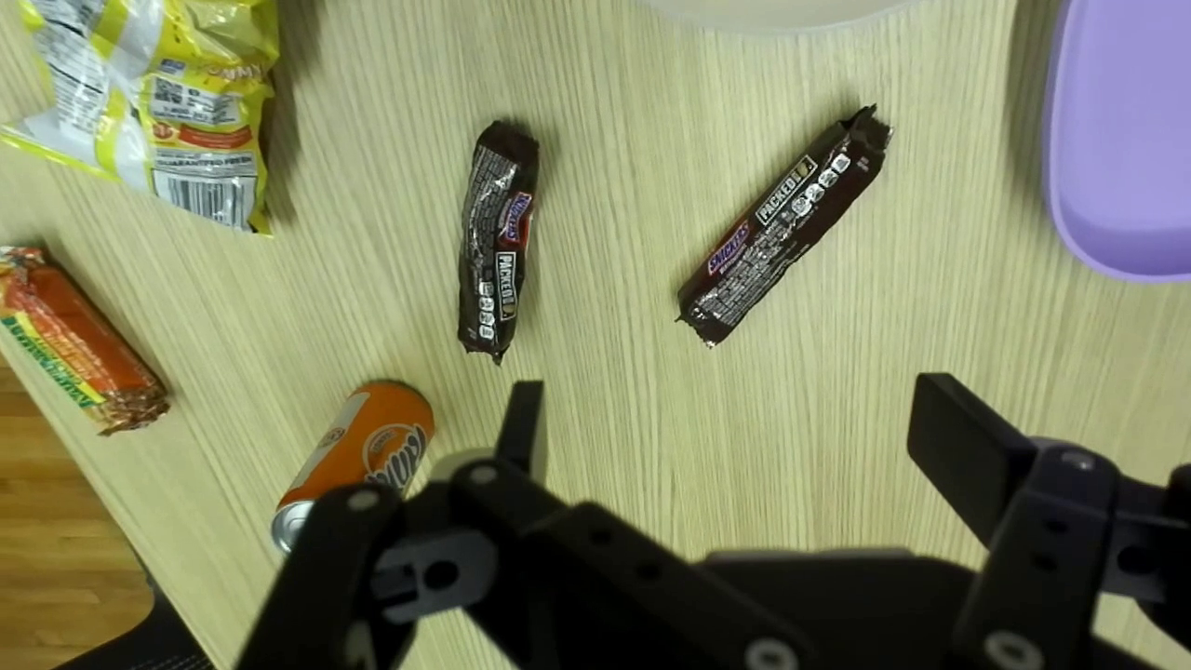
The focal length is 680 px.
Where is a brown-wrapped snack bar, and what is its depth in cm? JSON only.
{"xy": [804, 203], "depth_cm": 32.1}
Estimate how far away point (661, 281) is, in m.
0.375
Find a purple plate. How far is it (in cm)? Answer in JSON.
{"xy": [1118, 99], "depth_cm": 31.4}
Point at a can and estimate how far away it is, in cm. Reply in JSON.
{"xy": [369, 449], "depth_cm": 36.4}
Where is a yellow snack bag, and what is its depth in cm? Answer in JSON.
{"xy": [159, 63], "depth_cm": 29.1}
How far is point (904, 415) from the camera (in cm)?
40.8
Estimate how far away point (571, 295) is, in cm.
38.3
